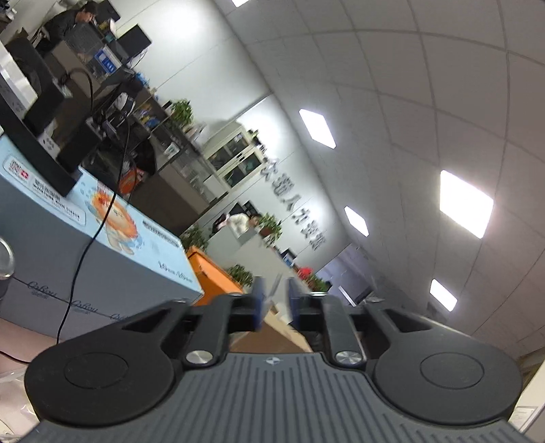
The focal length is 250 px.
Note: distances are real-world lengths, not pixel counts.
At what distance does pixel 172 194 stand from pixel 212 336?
8.584ft

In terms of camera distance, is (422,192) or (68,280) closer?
(68,280)

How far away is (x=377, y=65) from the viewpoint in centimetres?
168.3

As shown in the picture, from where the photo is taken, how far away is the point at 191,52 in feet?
9.941

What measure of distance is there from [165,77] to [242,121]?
145.0cm

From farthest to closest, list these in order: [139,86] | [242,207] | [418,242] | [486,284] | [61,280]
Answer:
[242,207] → [418,242] → [139,86] → [486,284] → [61,280]

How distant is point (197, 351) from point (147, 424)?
0.027 m

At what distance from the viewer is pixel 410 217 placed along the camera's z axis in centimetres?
300.2

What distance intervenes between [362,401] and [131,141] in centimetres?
354.7

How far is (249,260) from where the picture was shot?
3.551 m

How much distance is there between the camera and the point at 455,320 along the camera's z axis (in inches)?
136.25

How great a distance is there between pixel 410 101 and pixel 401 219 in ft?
6.395

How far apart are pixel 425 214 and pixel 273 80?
9.507 feet

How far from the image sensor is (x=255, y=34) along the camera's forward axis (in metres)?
2.757

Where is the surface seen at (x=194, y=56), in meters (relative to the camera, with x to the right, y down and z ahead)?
(-1.179, -2.464, 3.071)

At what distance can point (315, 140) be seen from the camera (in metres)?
3.934

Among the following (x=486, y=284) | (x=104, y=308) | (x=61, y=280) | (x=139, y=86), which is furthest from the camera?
(x=139, y=86)

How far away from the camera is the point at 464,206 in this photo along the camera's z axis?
6.226 feet

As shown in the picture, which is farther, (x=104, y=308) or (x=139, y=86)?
(x=139, y=86)

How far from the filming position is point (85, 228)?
0.913 ft

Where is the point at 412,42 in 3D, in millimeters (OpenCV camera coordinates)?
(936, -1217, 1215)

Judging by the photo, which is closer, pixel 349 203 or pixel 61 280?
pixel 61 280

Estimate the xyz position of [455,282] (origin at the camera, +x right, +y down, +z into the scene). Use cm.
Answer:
(254.8, 84.0, 286.1)
